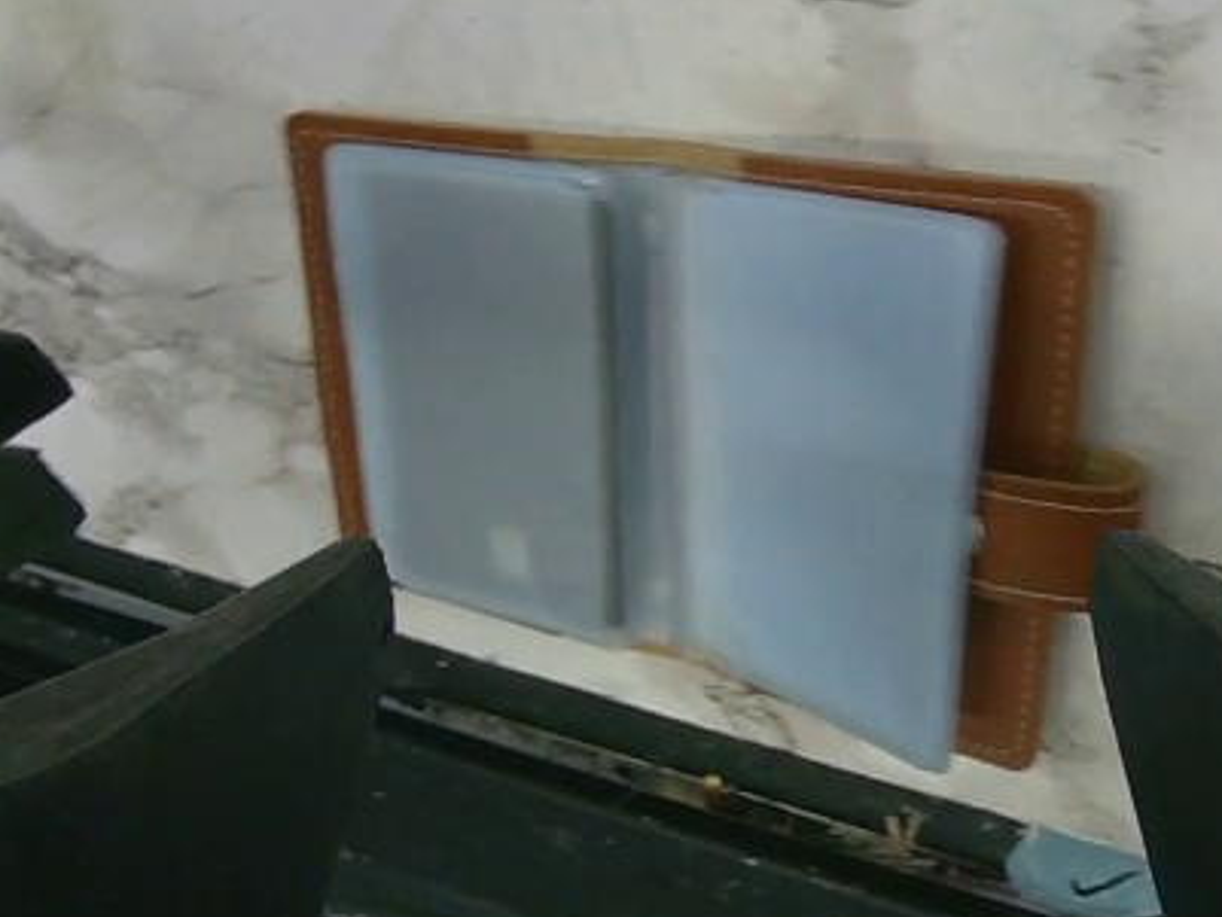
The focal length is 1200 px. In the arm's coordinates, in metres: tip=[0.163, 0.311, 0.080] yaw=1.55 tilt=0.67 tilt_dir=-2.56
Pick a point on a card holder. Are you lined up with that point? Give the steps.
Card holder: pixel (659, 400)
Where the gripper would land if it went straight down: (869, 442)
Error right in the image ≈ -0.043 m
Error up in the image ≈ -0.001 m
Image right, in the arm's axes = (cos(yaw), sin(yaw)) = (cos(1.55), sin(1.55)) = (0.021, 1.000)
Image up, in the arm's axes = (-sin(yaw), cos(yaw)) = (-1.000, 0.021)
Move = error right × image right + error up × image up = -0.043 × (0.021, 1.000) + (-0.001) × (-1.000, 0.021) = (0.000, -0.043) m
Target = tip + move = (0.163, 0.311) + (0.000, -0.043) = (0.163, 0.268) m
Distance to move = √(0.000² + (-0.043)²) = 0.043 m
Lined up (within 0.02 m)? 0.043 ≥ 0.02, so no
